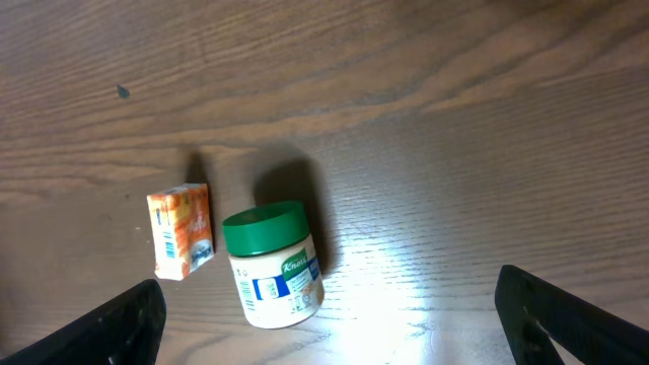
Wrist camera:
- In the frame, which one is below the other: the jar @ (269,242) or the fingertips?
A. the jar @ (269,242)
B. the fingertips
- B
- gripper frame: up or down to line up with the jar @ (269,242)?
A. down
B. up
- A
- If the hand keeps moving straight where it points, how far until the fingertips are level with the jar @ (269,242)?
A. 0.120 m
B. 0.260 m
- A
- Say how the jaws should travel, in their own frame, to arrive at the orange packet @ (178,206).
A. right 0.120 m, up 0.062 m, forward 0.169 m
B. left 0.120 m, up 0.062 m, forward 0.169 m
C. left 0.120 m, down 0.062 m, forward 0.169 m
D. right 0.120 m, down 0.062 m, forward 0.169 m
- C
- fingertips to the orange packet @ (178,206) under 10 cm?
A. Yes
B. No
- B
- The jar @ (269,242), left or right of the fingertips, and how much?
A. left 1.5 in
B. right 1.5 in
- A
